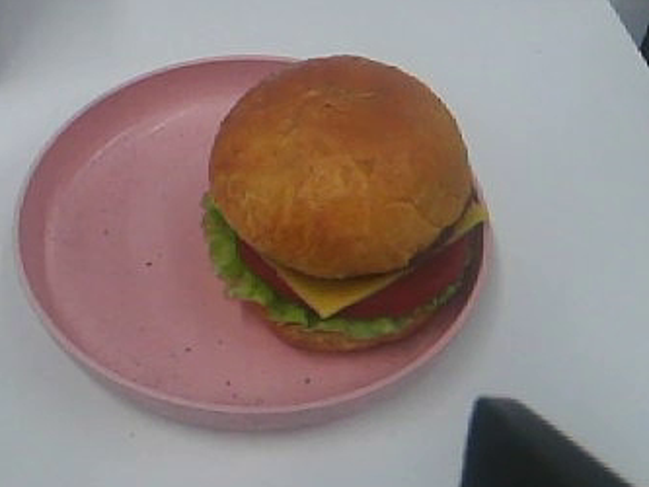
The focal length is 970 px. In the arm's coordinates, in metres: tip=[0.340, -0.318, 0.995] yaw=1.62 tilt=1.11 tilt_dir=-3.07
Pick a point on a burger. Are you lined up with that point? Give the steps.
Burger: pixel (343, 209)
Going straight down, the gripper lands: below the picture
Offset right in the picture ≈ 0.050 m
Offset up in the picture ≈ 0.169 m
Picture right, in the arm's axes = (cos(yaw), sin(yaw)) = (cos(1.62), sin(1.62)) = (-0.049, 0.999)
Picture up, in the arm's axes = (-sin(yaw), cos(yaw)) = (-0.999, -0.049)
Move = offset right × picture right + offset up × picture up = 0.050 × (-0.049, 0.999) + 0.169 × (-0.999, -0.049) = (-0.171, 0.042) m
Goal = tip + move = (0.340, -0.318) + (-0.171, 0.042) = (0.169, -0.276) m
Length of the move = √((-0.171)² + 0.042²) = 0.176 m
Lined up (within 0.02 m)? 0.176 ≥ 0.02, so no
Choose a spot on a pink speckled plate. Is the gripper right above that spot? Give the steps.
Pink speckled plate: pixel (123, 287)
Going straight down, the gripper lands: below the picture
Offset right in the picture ≈ -0.034 m
Offset up in the picture ≈ 0.208 m
Picture right, in the arm's axes = (cos(yaw), sin(yaw)) = (cos(1.62), sin(1.62)) = (-0.049, 0.999)
Picture up, in the arm's axes = (-sin(yaw), cos(yaw)) = (-0.999, -0.049)
Move = offset right × picture right + offset up × picture up = -0.034 × (-0.049, 0.999) + 0.208 × (-0.999, -0.049) = (-0.206, -0.044) m
Goal = tip + move = (0.340, -0.318) + (-0.206, -0.044) = (0.134, -0.362) m
Length of the move = √((-0.206)² + (-0.044)²) = 0.211 m
Lined up (within 0.02 m)? 0.211 ≥ 0.02, so no
